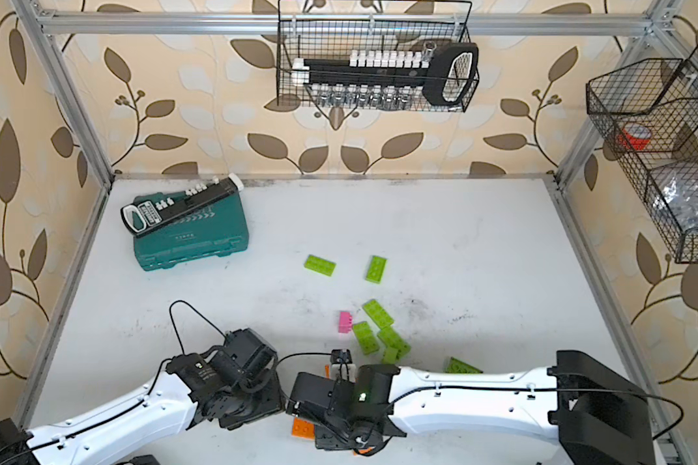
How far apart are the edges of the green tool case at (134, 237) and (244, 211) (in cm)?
24.8
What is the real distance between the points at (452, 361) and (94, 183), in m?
0.96
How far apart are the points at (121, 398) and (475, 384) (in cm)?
38.5
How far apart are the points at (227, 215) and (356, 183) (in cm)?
34.1
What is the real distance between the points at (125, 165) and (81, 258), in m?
0.26
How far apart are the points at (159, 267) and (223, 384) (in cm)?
49.5
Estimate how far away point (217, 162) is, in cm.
123.3
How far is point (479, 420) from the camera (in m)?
0.49
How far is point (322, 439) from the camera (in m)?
0.71
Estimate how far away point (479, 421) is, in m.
0.49
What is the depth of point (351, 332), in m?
0.96
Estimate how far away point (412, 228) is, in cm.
112.3
